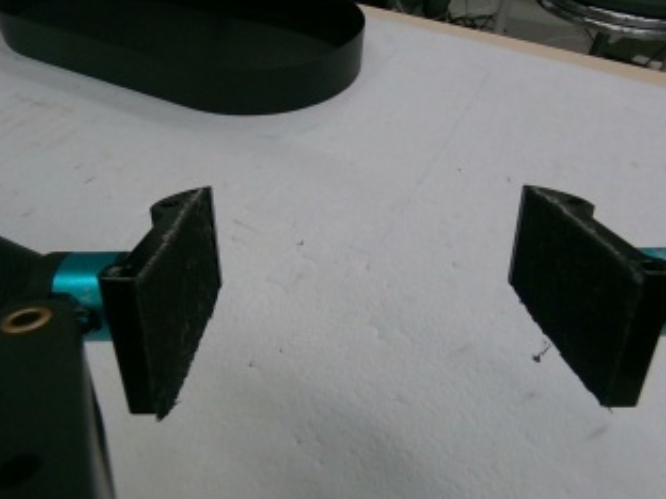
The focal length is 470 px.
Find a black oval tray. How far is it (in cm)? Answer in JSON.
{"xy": [229, 50], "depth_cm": 34.6}
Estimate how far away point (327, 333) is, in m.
0.175
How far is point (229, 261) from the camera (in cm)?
20.0
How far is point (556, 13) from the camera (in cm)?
87.5
